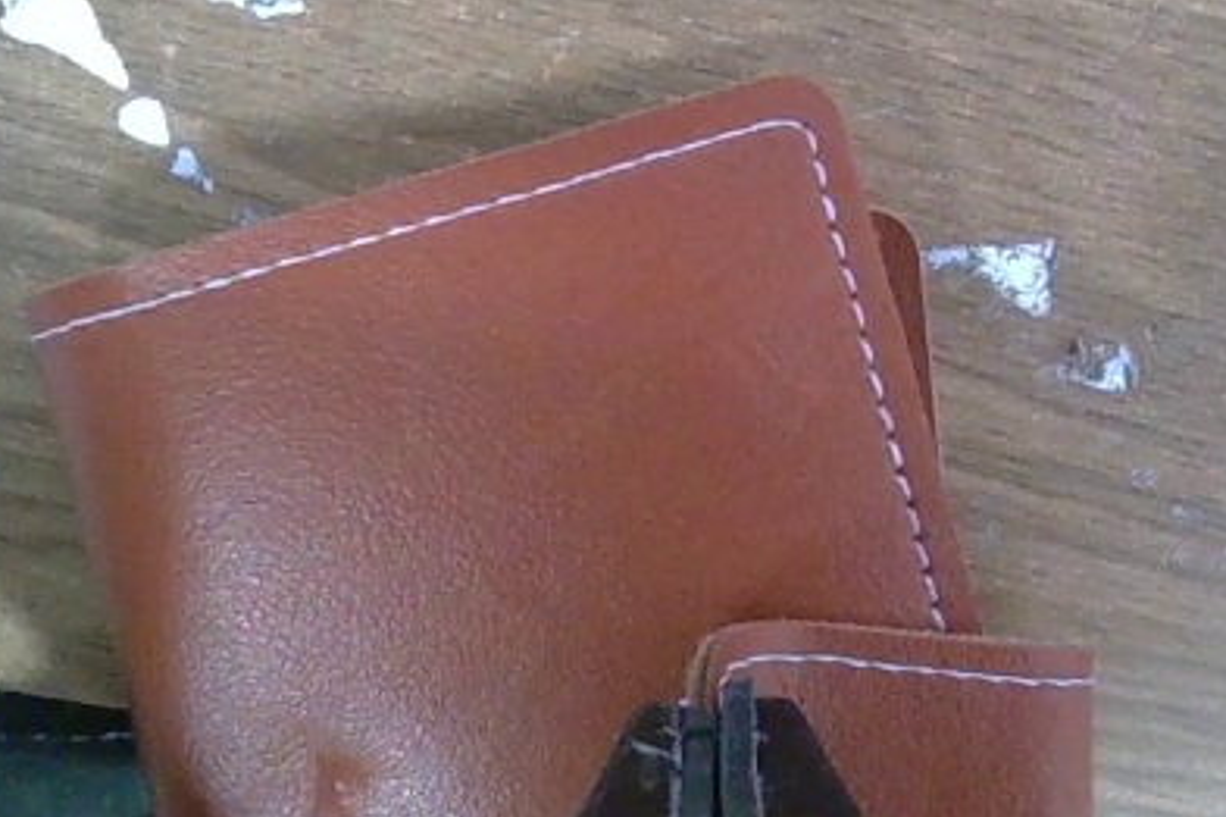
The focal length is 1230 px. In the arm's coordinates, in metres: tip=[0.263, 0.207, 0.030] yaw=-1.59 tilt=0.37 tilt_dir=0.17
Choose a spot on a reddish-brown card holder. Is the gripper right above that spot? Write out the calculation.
Reddish-brown card holder: at (492, 536)
Going straight down, the gripper lands at: (734, 673)
Gap right in the image ~ -0.019 m
Gap up in the image ~ 0.017 m
Image right, in the arm's axes = (cos(yaw), sin(yaw)) = (cos(-1.59), sin(-1.59)) = (-0.019, -1.000)
Image up, in the arm's axes = (-sin(yaw), cos(yaw)) = (1.000, -0.019)
Move = gap right * image right + gap up * image up = -0.019 * (-0.019, -1.000) + 0.017 * (1.000, -0.019) = (0.017, 0.019) m
New position = tip + move = (0.263, 0.207) + (0.017, 0.019) = (0.280, 0.226) m
Distance to move = sqrt(0.017**2 + 0.019**2) = 0.025 m
Lined up (within 0.02 m)? 0.025 >= 0.02, so no
